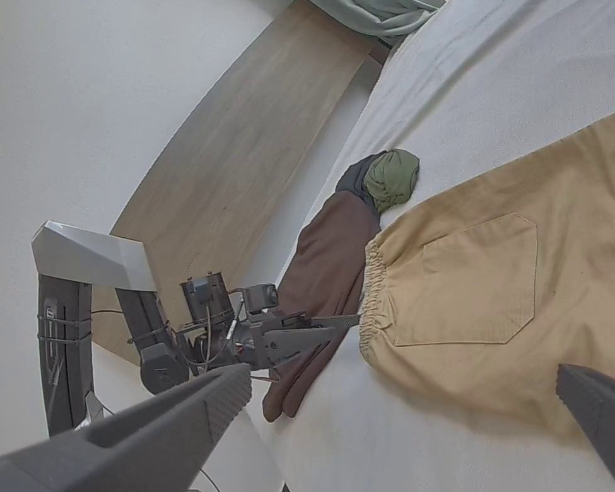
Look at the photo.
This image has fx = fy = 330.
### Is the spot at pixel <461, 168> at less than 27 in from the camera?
Yes

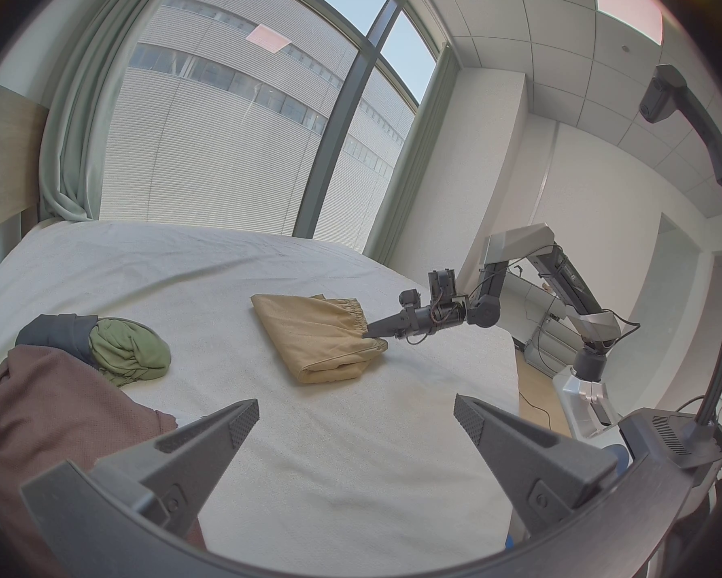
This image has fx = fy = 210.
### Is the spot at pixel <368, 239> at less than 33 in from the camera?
No

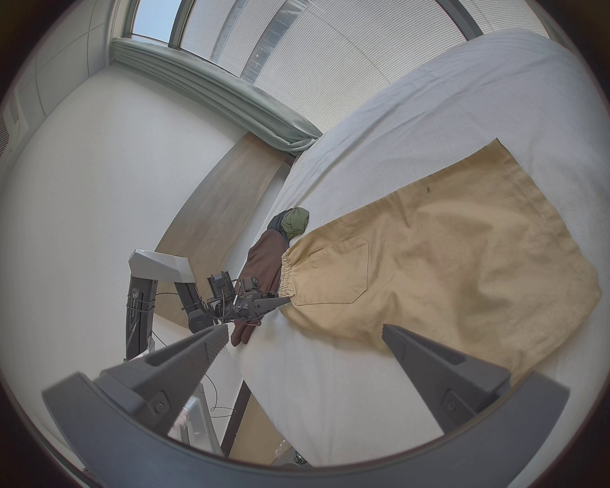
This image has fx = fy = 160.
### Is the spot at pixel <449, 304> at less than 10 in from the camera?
Yes

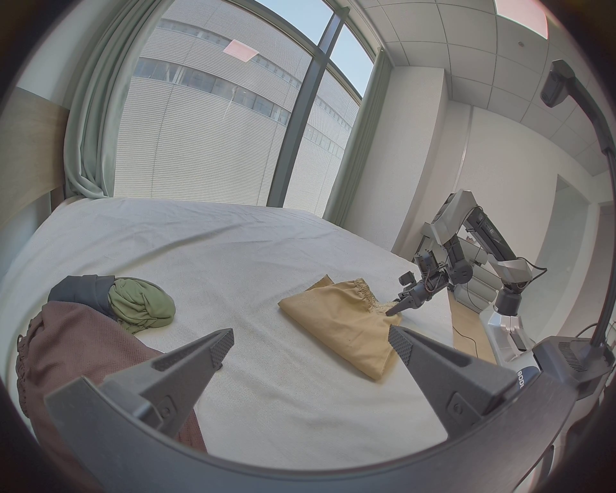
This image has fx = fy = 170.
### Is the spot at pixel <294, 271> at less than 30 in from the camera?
Yes

